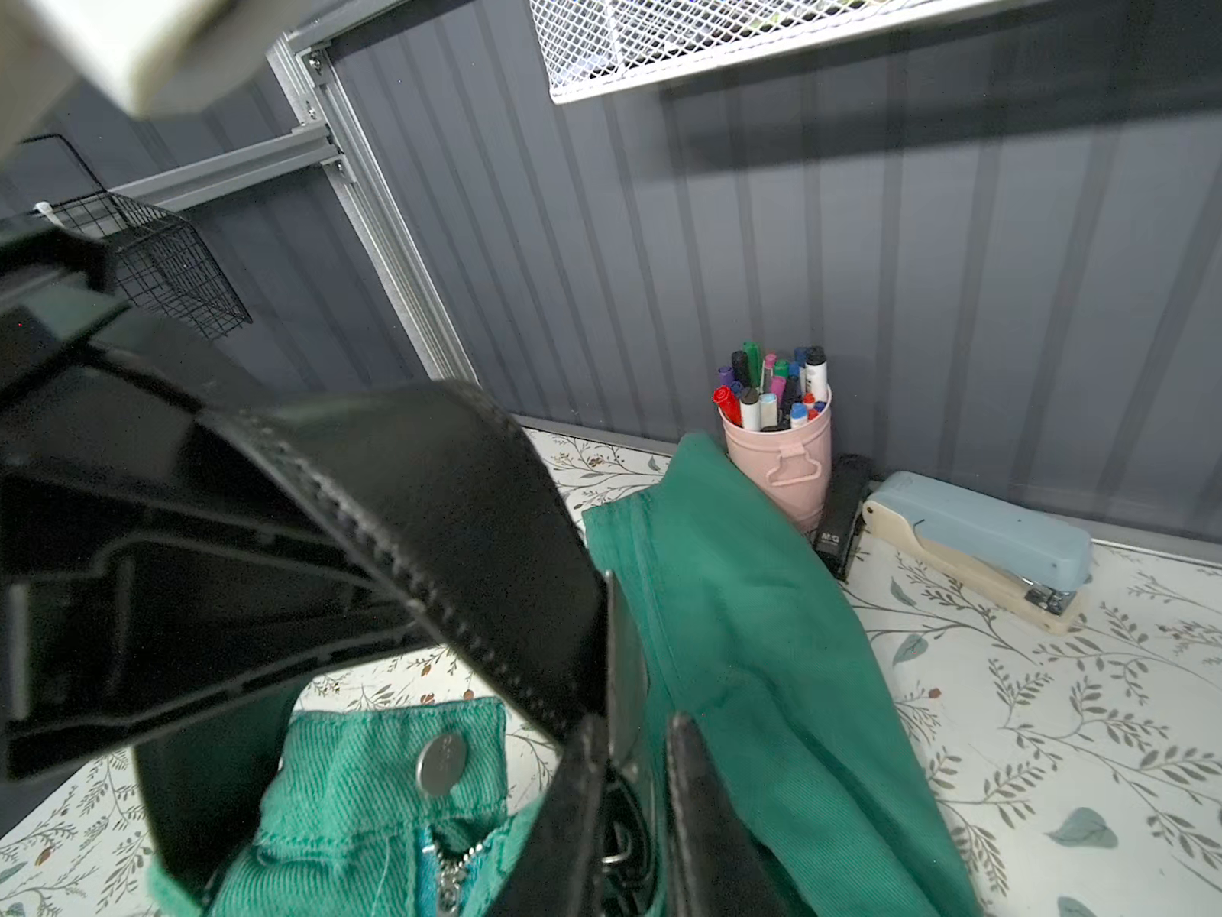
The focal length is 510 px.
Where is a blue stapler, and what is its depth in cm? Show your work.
Pixel: (1013, 555)
Edges: (961, 582), (1001, 501)
Size in pixels = √((1001 − 961)² + (582 − 501)²) = 90 px
True size ≈ 6.5 cm
Depth = focal length × true size / size in pixels = 510 × 6.5 / 90 = 36.8 cm
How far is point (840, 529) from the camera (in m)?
0.420
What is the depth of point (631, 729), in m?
0.087
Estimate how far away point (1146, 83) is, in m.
0.279
